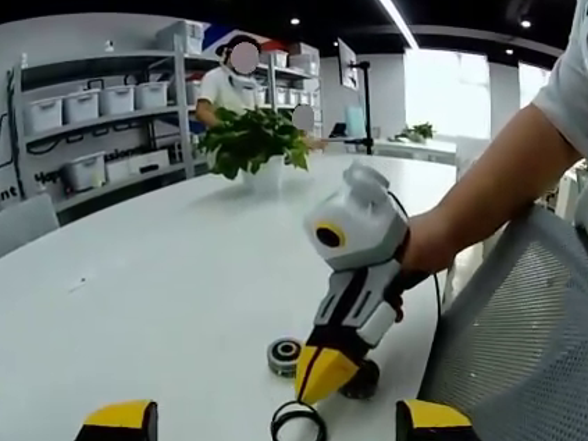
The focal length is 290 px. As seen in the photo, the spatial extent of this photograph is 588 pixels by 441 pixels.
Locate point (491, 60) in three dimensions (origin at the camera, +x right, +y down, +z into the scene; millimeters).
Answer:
(3479, -3073, 3859)

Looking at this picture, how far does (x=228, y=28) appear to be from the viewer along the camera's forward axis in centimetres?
347.7

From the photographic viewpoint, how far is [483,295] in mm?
293

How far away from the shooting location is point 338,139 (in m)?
2.173

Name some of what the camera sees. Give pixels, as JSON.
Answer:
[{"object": "grey mesh chair", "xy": [545, 349]}]

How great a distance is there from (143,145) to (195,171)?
682 mm

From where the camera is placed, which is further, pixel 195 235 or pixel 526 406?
pixel 195 235

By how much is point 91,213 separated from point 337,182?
2276 millimetres

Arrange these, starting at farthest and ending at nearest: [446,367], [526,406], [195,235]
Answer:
[195,235], [446,367], [526,406]

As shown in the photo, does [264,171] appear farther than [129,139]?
No

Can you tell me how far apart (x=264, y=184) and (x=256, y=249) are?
45.2 cm

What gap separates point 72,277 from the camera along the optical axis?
493 mm

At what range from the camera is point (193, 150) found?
2823mm

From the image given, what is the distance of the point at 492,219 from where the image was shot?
0.261 meters

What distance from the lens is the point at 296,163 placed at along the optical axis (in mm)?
902

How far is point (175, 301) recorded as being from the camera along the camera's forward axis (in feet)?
1.325

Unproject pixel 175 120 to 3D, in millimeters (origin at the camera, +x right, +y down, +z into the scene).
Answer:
(-1262, -1134, 2921)

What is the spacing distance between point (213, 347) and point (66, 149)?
2739mm
